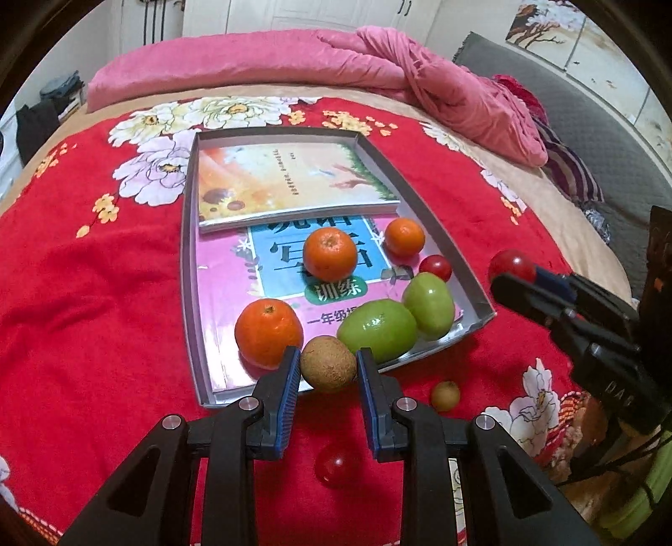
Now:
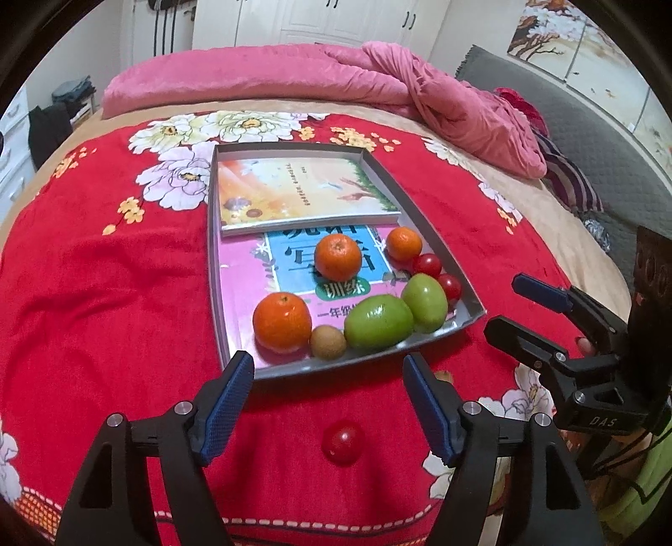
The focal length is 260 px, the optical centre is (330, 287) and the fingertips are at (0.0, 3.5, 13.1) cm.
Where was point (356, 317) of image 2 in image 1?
[351, 329]
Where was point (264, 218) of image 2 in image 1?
[247, 211]
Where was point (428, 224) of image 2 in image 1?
[430, 214]
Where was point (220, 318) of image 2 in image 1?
[197, 328]
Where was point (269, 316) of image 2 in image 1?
[254, 328]
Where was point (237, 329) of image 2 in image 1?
[216, 342]
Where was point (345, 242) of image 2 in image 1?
[338, 237]
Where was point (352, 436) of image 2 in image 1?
[348, 462]
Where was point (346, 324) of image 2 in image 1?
[340, 336]
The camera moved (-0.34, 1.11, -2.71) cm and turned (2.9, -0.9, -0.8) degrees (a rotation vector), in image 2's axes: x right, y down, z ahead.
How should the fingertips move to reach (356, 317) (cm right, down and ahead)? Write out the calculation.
In image 1: (351, 329)
Lens distortion: small
Without the rotation = (351, 329) rotated by (-2.9, 0.9, 0.8) degrees = (355, 343)
Parallax in y = 343 - 317 = 26 px
Pixels from centre = 343 - 287 = 56 px
Depth = (focal length · move down - pixels from centre · move ahead) / parallax = (260 · 1.11 - 56 · (-2.71)) / 26 = (288.6 - (-151.76)) / 26 = 440.36 / 26 = 16.9 cm
Right of the camera = (x - centre x) · depth / focal length = (356 - 330) · 16.9 / 260 = 1.7 cm
Down from the camera = (y - centre y) · depth / focal length = (317 - 287) · 16.9 / 260 = 1.9 cm
Offset = (right, down, depth) - fingertips = (1.7, 1.9, 16.9) - (0.0, 3.5, 13.1) = (1.7, -1.6, 3.8) cm
Would the fingertips close on that exact spot? no
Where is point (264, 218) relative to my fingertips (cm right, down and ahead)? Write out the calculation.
In image 1: (247, 211)
Lens distortion: too large to triangulate
Depth ≈ 24.1 cm
Right of the camera ≈ -6.4 cm
Down from the camera ≈ -6.7 cm
Offset = (right, down, depth) - fingertips = (-6.4, -6.7, 24.1) - (0.0, 3.5, 13.1) = (-6.4, -10.2, 11.0) cm
Would the fingertips close on that exact spot? no
